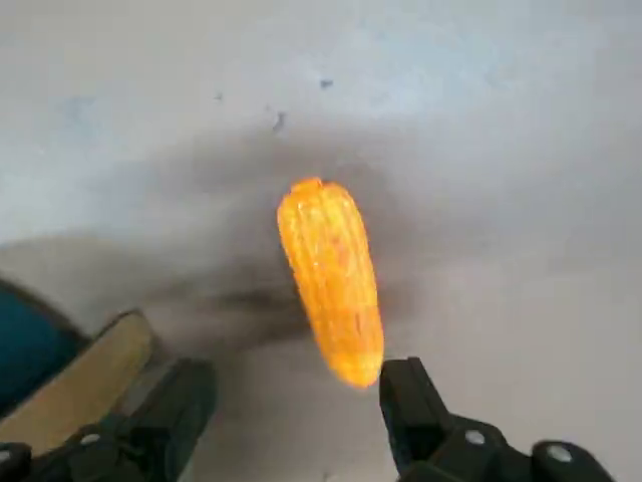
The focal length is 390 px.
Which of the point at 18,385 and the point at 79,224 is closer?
the point at 18,385

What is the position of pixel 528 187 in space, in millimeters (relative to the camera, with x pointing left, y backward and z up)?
(-123, -233, 35)

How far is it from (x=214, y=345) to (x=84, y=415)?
3.77 inches

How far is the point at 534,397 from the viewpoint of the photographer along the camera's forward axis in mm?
275

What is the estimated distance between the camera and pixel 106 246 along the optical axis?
0.835 feet

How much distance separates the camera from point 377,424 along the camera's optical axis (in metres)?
0.287

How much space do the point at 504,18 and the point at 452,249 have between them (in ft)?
0.433

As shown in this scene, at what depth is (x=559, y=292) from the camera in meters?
0.252

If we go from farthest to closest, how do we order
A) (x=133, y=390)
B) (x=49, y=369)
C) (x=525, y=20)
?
(x=133, y=390), (x=49, y=369), (x=525, y=20)

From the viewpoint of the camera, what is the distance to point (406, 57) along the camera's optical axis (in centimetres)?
21.5

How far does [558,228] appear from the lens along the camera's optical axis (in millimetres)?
239

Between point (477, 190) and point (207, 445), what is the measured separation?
0.271 m

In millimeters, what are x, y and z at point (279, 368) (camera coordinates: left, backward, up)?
(32, -277, -88)

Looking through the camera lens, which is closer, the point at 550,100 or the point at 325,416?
the point at 550,100

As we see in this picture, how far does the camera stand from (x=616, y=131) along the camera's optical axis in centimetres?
22.2

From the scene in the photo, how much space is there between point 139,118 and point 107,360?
142mm

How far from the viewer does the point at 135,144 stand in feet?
0.770

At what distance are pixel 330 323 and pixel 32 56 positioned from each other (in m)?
0.231

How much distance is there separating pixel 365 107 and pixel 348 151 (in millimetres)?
26

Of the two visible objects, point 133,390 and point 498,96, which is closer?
point 498,96

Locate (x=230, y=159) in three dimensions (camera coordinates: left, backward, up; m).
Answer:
(0.057, -0.235, 0.052)

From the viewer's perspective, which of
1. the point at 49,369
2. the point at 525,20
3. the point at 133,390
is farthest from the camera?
the point at 133,390

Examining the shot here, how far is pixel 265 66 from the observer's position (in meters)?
0.219
